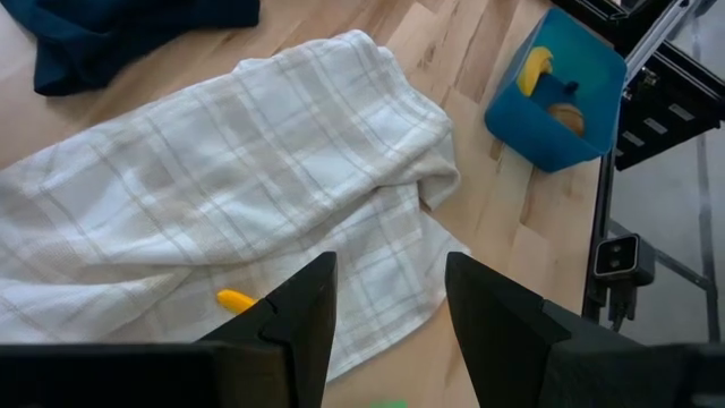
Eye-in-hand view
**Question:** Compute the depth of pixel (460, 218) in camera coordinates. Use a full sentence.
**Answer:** From the viewpoint of this photo, pixel (460, 218) is 36.9 centimeters away.

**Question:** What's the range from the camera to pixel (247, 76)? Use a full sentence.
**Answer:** Pixel (247, 76) has a depth from the camera of 30.8 centimeters.

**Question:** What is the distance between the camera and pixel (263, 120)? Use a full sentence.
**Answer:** The distance from the camera to pixel (263, 120) is 30.5 centimeters.

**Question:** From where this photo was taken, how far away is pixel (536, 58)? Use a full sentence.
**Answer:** Pixel (536, 58) is at a depth of 45.7 centimeters.

